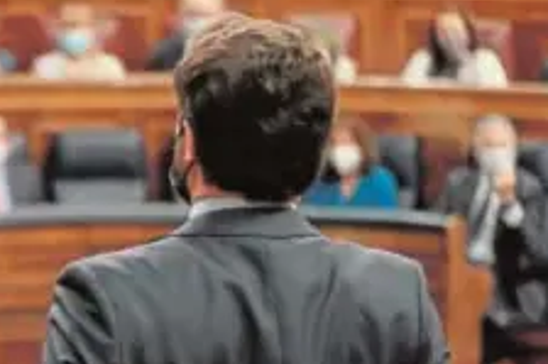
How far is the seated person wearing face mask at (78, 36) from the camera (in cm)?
1162.3
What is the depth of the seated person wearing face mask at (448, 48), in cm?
1129.3
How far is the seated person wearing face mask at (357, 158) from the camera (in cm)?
1007.4
